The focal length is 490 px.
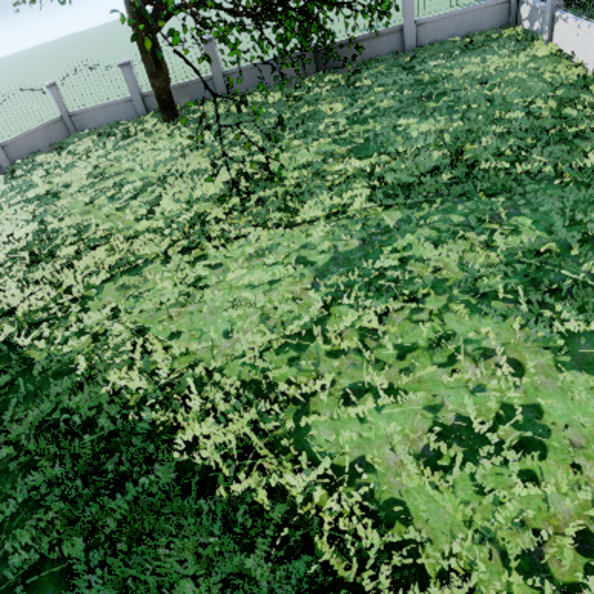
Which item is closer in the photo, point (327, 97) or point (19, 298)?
point (19, 298)

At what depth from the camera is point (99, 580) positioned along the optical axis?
5331mm

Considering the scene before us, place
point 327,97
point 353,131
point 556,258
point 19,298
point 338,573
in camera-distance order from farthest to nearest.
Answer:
point 327,97
point 353,131
point 19,298
point 556,258
point 338,573

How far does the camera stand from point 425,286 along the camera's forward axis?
8744mm

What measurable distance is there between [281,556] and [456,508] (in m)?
2.09

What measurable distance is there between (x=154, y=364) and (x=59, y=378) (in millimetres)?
1957

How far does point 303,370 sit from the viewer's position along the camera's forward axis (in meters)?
7.76

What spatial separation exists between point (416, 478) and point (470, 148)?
8589 mm

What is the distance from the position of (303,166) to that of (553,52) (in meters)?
8.92

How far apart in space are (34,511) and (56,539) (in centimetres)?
65

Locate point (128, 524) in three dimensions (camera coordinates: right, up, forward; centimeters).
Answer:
(-223, -300, 602)

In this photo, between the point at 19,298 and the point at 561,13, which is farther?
the point at 561,13

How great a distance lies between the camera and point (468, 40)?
1952 centimetres

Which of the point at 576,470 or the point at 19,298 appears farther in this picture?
the point at 19,298

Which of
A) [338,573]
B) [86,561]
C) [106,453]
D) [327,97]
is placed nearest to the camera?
[338,573]

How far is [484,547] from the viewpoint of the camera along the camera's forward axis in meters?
5.20

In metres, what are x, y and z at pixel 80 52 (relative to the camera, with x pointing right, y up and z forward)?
(-22.44, 24.81, 51.58)

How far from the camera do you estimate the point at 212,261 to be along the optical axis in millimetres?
10856

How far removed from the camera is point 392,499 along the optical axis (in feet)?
19.1

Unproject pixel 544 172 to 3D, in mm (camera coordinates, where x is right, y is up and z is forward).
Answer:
(4949, 2440, 10766)

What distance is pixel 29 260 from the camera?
42.4 feet

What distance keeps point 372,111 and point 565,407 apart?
38.9ft

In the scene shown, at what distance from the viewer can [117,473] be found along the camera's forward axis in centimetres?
662
